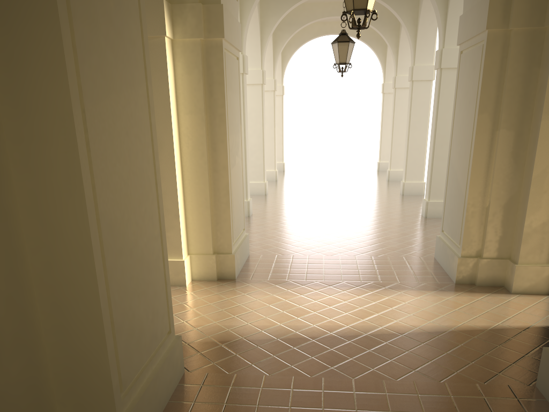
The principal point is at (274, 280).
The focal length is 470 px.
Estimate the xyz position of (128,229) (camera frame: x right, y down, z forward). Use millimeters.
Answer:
(-1101, -386, 3551)

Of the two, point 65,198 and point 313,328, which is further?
point 313,328

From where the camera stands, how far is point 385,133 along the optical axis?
22490mm

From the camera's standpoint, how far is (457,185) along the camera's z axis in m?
7.54

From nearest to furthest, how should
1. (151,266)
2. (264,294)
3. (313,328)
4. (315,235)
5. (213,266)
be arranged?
(151,266) < (313,328) < (264,294) < (213,266) < (315,235)

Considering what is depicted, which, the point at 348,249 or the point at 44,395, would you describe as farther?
the point at 348,249

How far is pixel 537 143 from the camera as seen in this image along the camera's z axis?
6297 mm

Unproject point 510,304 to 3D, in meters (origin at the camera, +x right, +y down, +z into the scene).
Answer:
(3.29, 0.33, 6.55)

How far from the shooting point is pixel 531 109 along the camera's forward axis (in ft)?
21.1

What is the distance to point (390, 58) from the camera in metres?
21.2

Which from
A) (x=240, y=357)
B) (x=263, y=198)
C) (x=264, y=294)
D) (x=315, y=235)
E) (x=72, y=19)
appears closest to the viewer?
(x=72, y=19)

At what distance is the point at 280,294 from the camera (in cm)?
704

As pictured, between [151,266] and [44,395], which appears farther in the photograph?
[151,266]

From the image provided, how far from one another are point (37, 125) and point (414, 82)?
14284mm

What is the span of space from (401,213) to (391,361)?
849 cm

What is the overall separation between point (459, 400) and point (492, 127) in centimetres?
423

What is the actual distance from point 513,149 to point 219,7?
14.9ft

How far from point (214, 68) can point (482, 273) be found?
503 cm

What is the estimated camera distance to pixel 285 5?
1441 cm

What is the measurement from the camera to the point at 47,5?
8.39ft

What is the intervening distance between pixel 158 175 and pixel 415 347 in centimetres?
335

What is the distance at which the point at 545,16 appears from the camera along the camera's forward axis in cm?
604

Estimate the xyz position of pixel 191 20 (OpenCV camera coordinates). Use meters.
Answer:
(-1.15, -3.59, 6.47)
